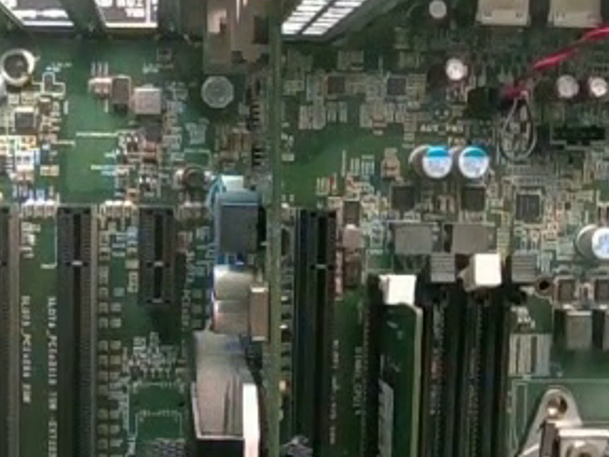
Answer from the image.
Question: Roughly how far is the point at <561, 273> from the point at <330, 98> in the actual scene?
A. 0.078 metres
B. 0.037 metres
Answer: A

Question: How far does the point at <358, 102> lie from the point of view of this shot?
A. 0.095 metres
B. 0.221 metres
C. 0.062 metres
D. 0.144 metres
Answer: B

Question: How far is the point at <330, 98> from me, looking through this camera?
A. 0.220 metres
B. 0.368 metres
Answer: A

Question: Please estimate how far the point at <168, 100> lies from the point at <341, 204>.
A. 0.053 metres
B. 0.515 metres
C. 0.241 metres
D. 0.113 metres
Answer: A

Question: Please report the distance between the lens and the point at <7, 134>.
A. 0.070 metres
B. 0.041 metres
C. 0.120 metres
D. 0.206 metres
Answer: D

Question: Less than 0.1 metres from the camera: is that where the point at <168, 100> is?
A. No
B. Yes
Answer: A

